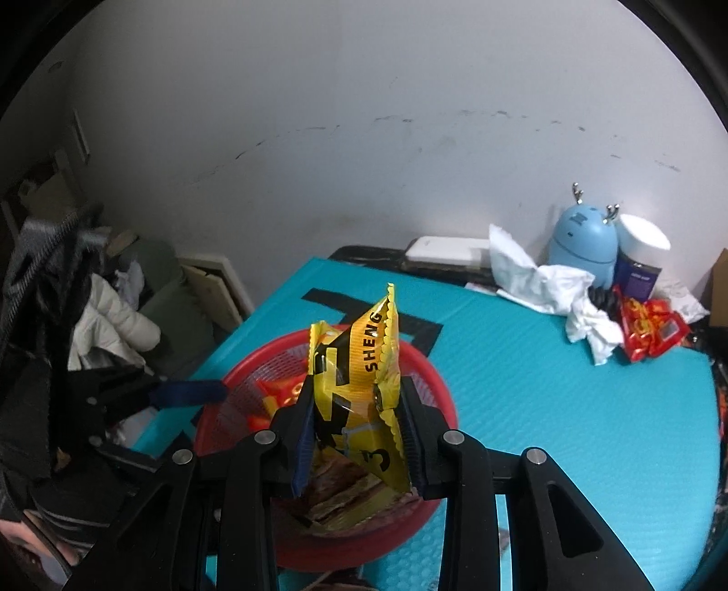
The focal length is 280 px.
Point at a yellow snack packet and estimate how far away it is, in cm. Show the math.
Position in the image: (355, 364)
Edges: (314, 394), (399, 387)
Span in pixels = sqrt((399 - 314)**2 + (394 - 387)**2) = 85 px
Physical span ~ 3.0 cm
Depth = focal length * physical span / span in pixels = 280 * 3.0 / 85 = 9.9 cm
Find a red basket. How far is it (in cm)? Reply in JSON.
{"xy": [223, 425], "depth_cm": 18.8}
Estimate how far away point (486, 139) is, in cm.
25.5
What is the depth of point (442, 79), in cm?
22.8
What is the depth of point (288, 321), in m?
0.325
